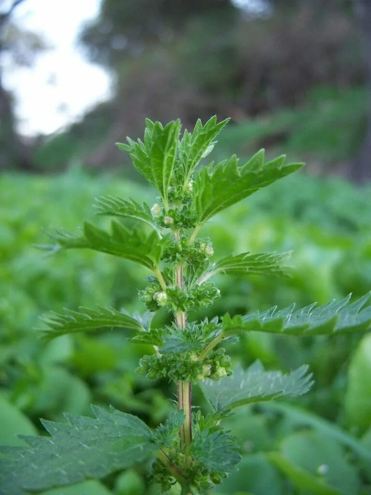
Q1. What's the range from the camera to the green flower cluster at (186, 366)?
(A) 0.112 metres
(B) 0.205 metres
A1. (B)

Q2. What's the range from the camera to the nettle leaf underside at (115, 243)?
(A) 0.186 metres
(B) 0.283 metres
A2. (A)

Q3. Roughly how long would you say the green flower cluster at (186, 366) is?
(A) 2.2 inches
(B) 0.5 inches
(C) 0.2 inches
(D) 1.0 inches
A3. (D)

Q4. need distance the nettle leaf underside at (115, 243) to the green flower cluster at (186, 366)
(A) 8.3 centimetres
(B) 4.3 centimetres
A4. (B)

